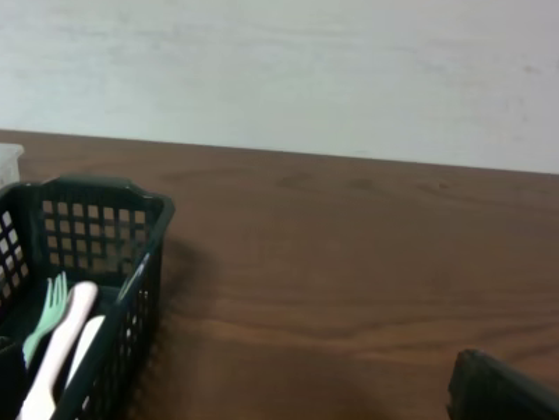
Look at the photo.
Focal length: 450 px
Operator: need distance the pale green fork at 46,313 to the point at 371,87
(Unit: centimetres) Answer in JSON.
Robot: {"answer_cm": 44.1}
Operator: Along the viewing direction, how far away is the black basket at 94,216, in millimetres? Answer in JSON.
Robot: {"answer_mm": 347}
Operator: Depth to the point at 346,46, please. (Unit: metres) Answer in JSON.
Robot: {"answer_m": 0.540}
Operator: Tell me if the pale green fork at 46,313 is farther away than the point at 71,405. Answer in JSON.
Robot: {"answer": true}
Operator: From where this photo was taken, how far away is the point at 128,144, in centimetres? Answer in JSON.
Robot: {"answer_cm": 60.6}
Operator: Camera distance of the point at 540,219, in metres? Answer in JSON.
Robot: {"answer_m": 0.518}
